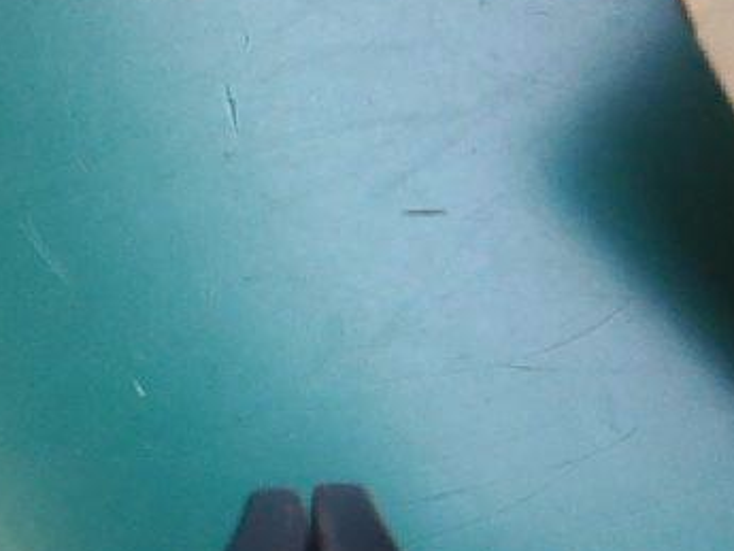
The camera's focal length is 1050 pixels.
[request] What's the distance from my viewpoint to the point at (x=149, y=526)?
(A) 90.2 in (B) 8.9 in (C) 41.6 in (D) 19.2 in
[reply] (B) 8.9 in
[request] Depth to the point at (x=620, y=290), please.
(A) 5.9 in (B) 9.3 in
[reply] (B) 9.3 in
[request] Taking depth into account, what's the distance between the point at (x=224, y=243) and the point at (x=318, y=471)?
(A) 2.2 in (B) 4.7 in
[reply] (A) 2.2 in
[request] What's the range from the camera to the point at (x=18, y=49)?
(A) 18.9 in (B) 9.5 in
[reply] (B) 9.5 in
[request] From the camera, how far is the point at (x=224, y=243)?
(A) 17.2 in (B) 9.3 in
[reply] (B) 9.3 in
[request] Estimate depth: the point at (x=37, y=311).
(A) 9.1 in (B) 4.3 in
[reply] (A) 9.1 in
